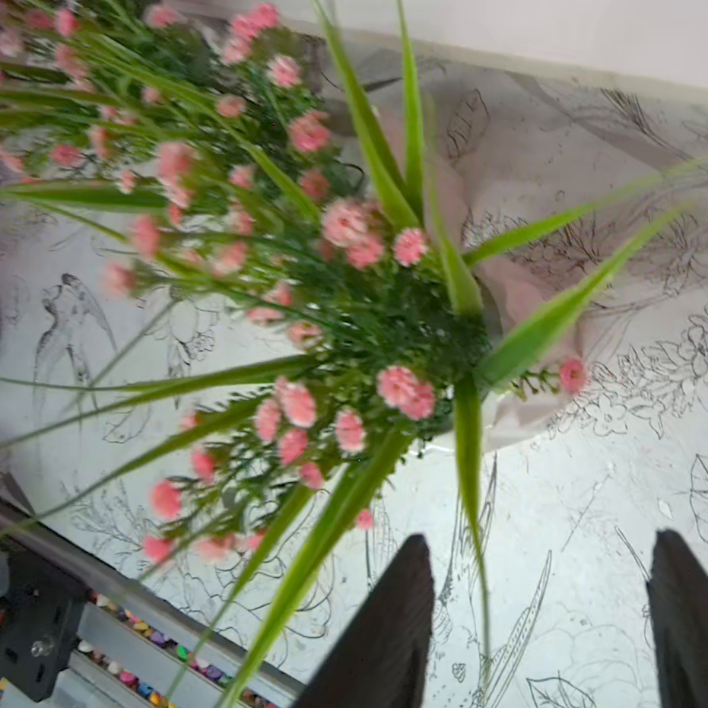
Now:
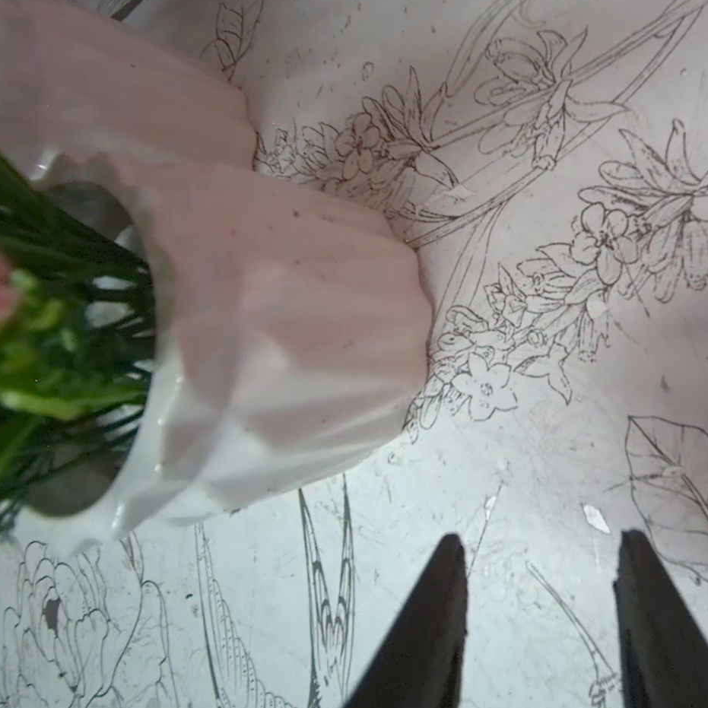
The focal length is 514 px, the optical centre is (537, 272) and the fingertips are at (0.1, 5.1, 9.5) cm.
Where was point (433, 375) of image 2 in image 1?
[573, 400]
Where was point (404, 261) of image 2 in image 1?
[570, 326]
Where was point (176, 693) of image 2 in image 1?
[333, 570]
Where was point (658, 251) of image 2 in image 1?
out of view
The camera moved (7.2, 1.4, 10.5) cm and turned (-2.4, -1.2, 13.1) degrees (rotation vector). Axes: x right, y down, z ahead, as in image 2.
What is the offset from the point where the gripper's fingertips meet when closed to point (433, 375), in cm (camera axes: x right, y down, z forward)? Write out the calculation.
Match in image 1: (573, 400)
Lens distortion: small
Corrected for the turn = (573, 400) rotated by (2.4, 1.2, -13.1) degrees = (609, 365)
Disparity in x = 609 - 433 = 176 px
Pixels from centre = 609 - 537 = 72 px
Depth = (focal length · move right - pixels from centre · move ahead) / disparity = (514 · 7.2 - 72 · 10.5) / 176 = (3700.8 - 756) / 176 = 2944.8 / 176 = 16.7 cm
Right of the camera ≈ -3.4 cm
Down from the camera ≈ 3.1 cm
Offset = (right, down, depth) - fingertips = (-3.4, 3.1, 16.7) - (0.1, 5.1, 9.5) = (-3.5, -2.0, 7.2) cm
Would the fingertips close on that exact spot? no
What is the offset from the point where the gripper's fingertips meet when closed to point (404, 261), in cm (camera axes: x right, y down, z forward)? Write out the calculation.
Match in image 1: (570, 326)
Lens distortion: small
Corrected for the turn = (570, 326) rotated by (2.4, 1.2, -13.1) degrees = (590, 294)
Disparity in x = 590 - 404 = 186 px
Pixels from centre = 590 - 537 = 53 px
Depth = (focal length · move right - pixels from centre · move ahead) / disparity = (514 · 7.2 - 53 · 10.5) / 186 = (3700.8 - 556.5) / 186 = 3144.3 / 186 = 16.9 cm
Right of the camera = (x - centre x) · depth / focal length = (404 - 537) · 16.9 / 514 = -4.4 cm
Down from the camera = (y - centre y) · depth / focal length = (261 - 272) · 16.9 / 514 = -0.4 cm
Offset = (right, down, depth) - fingertips = (-4.4, -0.4, 16.9) - (0.1, 5.1, 9.5) = (-4.5, -5.5, 7.4) cm
Would the fingertips close on that exact spot? no
